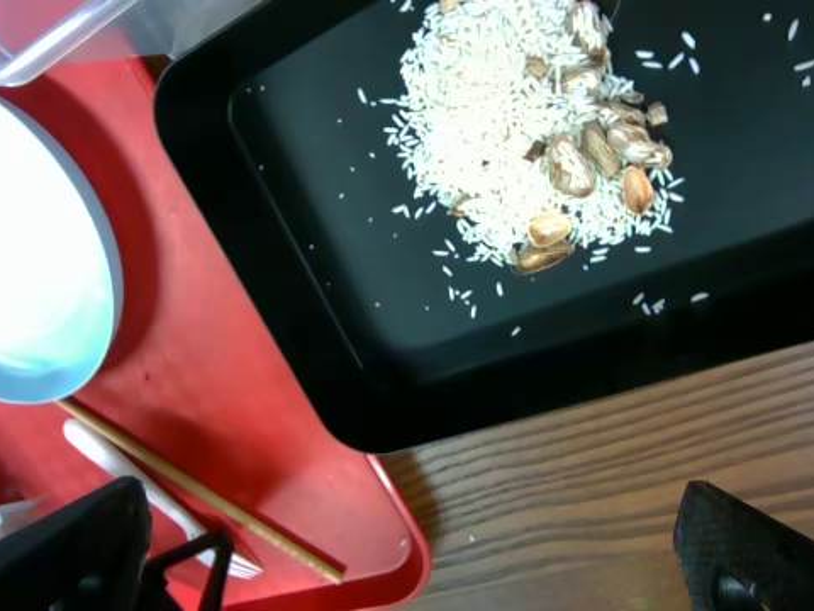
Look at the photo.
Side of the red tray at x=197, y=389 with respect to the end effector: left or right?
Left
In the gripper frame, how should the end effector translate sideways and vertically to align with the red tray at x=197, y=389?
Left: 0.125 m, down: 0.105 m
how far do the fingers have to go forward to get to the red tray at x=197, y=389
~0.195 m
